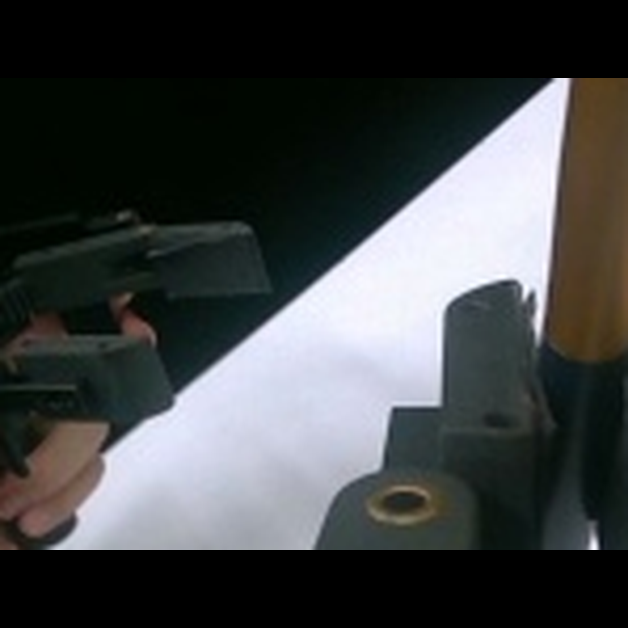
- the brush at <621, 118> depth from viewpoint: 2.8 inches
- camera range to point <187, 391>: 21.0 inches
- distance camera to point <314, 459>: 15.7 inches
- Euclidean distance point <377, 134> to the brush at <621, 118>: 40.2 inches
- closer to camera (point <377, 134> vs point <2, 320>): Point <2, 320>
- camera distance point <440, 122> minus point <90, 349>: 33.4 inches
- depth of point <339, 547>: 2.7 inches
